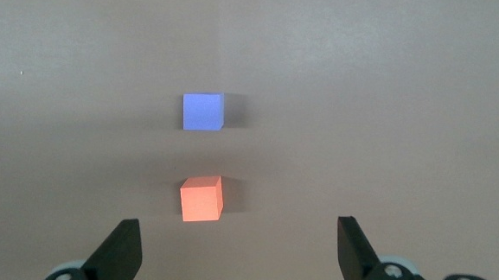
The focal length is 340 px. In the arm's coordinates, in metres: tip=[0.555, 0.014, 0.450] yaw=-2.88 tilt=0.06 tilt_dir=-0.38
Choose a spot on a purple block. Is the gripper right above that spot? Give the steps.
Purple block: at (203, 111)
Spot straight below the gripper: (264, 114)
Error right in the picture ≈ -0.099 m
Error up in the picture ≈ 0.011 m
Picture right, in the arm's axes = (cos(yaw), sin(yaw)) = (cos(-2.88), sin(-2.88)) = (-0.966, -0.259)
Picture up, in the arm's axes = (-sin(yaw), cos(yaw)) = (0.259, -0.966)
Move = error right × picture right + error up × picture up = -0.099 × (-0.966, -0.259) + 0.011 × (0.259, -0.966) = (0.098, 0.015) m
New position = tip + move = (0.555, 0.014) + (0.098, 0.015) = (0.653, 0.029) m
Length of the move = √(0.098² + 0.015²) = 0.099 m
Lined up (within 0.02 m)? 0.099 ≥ 0.02, so no
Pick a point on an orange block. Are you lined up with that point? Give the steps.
Orange block: at (201, 199)
Spot straight below the gripper: (264, 114)
Error right in the picture ≈ -0.109 m
Error up in the picture ≈ -0.140 m
Picture right, in the arm's axes = (cos(yaw), sin(yaw)) = (cos(-2.88), sin(-2.88)) = (-0.966, -0.259)
Picture up, in the arm's axes = (-sin(yaw), cos(yaw)) = (0.259, -0.966)
Move = error right × picture right + error up × picture up = -0.109 × (-0.966, -0.259) + (-0.140) × (0.259, -0.966) = (0.069, 0.163) m
New position = tip + move = (0.555, 0.014) + (0.069, 0.163) = (0.624, 0.177) m
Length of the move = √(0.069² + 0.163²) = 0.177 m
Lined up (within 0.02 m)? 0.177 ≥ 0.02, so no
